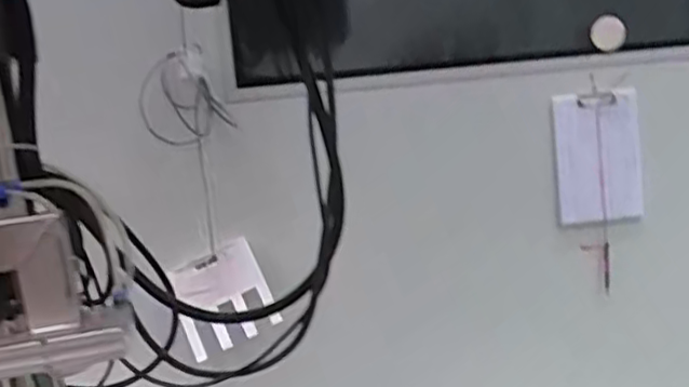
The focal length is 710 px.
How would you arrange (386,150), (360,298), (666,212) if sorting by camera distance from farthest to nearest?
(666,212)
(360,298)
(386,150)

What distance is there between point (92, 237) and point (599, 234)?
1332 millimetres

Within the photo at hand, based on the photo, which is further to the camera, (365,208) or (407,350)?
(407,350)

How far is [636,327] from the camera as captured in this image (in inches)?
74.64

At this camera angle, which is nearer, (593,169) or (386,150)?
(386,150)

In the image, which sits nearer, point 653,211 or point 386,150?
point 386,150

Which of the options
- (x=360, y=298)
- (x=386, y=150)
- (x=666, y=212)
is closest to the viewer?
(x=386, y=150)

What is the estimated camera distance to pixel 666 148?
187.4cm

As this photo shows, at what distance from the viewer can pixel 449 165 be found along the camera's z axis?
1.633 m

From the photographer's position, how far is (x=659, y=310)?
1892mm

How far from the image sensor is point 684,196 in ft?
6.138

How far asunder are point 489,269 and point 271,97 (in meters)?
0.684

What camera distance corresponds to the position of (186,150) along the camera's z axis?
1.702 metres

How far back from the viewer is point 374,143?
4.730ft

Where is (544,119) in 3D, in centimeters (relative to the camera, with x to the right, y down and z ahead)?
(49.9, -18.4, 178.1)

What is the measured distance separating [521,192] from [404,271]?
0.359 meters

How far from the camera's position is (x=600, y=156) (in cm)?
182.3

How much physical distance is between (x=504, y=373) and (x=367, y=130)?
32.25 inches

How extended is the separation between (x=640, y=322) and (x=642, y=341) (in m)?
0.051

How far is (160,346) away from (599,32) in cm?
137.1

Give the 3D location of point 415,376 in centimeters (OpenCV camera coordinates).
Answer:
(17.8, 46.1, 180.0)

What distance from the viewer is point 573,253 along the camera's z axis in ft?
6.004

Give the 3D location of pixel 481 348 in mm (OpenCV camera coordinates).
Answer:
(349, 396, 1826)
